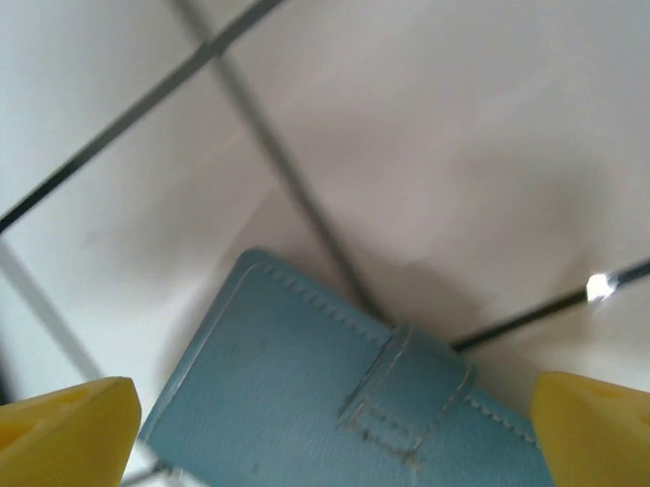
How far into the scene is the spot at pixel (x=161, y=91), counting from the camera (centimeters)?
Estimated at 10.5 centimeters.

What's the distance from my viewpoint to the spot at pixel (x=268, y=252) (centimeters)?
Estimated at 11.1 centimeters.

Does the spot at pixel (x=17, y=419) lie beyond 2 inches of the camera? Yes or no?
yes

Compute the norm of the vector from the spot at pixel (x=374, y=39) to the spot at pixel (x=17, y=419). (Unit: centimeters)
Best guess: 10.5 centimeters.

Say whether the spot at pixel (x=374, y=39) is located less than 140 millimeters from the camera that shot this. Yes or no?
yes

